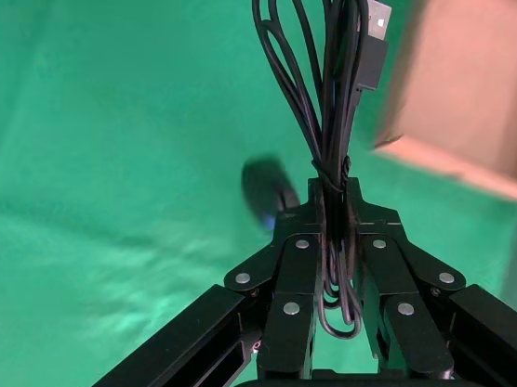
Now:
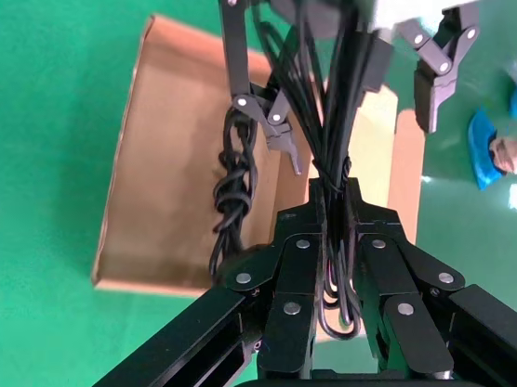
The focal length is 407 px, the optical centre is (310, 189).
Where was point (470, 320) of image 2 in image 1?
on the gripper
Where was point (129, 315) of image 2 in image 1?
[395, 181]
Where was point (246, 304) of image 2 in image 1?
on the gripper
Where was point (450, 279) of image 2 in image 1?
on the gripper
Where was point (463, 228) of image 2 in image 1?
out of view
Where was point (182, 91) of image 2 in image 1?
out of view
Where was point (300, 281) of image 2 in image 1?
on the gripper
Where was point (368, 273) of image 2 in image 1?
on the gripper
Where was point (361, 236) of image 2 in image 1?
on the gripper
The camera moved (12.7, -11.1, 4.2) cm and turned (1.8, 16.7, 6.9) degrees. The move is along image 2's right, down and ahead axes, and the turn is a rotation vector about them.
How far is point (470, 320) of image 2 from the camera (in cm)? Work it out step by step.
In image 1: it moves with the camera, so can't triangulate
Estimated depth ≈ 8.9 cm
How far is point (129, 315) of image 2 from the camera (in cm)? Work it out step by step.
In image 1: (395, 181)
Lens distortion: small
With the camera's turn undone = (395, 181) rotated by (-1.8, -16.7, -6.9) degrees = (275, 191)
Disparity in x = 275 − 129 = 146 px
Pixels from centre = 275 − 310 = -35 px
Depth = (focal length × move right − pixels from centre × move ahead) / disparity = (407 × 12.7 − (-35) × 4.2) / 146 = (5168.9 − (-147)) / 146 = 5315.9 / 146 = 36.4 cm
